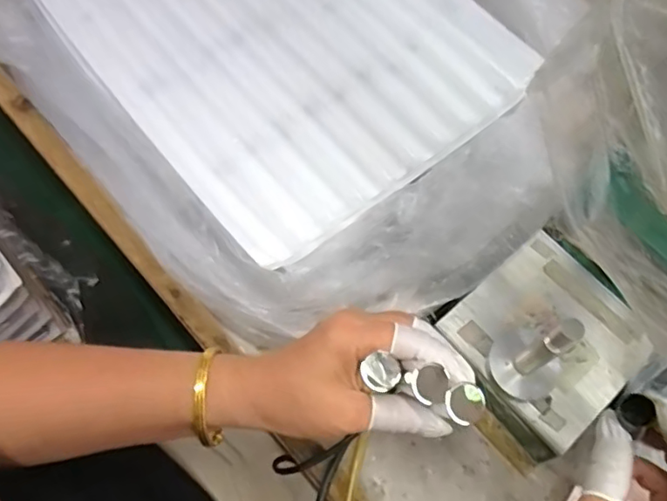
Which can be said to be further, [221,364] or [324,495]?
[324,495]

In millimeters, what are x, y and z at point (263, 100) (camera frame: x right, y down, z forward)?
(-59, -127, 475)

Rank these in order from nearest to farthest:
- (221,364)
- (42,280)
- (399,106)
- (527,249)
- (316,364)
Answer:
(316,364) → (221,364) → (527,249) → (399,106) → (42,280)

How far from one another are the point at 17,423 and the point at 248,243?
180 millimetres

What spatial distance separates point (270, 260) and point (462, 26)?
0.976 feet

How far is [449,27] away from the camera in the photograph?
52.0 cm

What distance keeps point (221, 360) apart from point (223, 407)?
0.099 feet

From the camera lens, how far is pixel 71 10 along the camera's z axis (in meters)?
0.520

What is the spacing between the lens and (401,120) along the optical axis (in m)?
0.470

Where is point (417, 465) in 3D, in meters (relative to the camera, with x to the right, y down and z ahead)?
(0.061, 0.157, 0.405)

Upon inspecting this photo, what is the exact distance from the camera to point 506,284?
41.8cm

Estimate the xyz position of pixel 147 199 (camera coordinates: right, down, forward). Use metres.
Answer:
(-0.150, -0.041, 0.458)

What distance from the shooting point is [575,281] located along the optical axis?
16.55 inches

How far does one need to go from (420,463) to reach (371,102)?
0.293m

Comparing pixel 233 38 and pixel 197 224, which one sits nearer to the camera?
pixel 197 224

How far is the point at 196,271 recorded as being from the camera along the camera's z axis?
0.439 metres

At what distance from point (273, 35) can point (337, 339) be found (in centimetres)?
31.7

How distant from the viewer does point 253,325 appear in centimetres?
42.4

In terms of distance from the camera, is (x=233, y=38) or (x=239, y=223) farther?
(x=233, y=38)

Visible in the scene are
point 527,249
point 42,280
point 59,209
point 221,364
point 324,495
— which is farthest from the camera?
point 59,209

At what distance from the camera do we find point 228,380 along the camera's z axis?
0.322 meters

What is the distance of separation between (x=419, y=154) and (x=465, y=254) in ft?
0.301

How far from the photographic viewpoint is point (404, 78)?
498 millimetres
